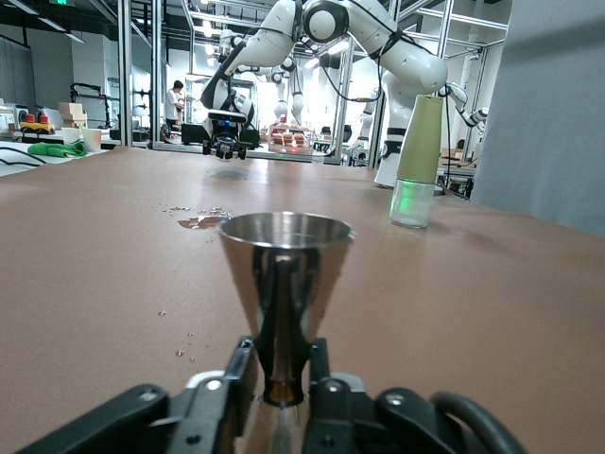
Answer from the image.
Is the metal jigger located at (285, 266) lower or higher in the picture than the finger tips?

Higher

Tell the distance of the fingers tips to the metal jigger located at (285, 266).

Roughly 80 millimetres

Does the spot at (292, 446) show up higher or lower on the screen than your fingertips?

Lower

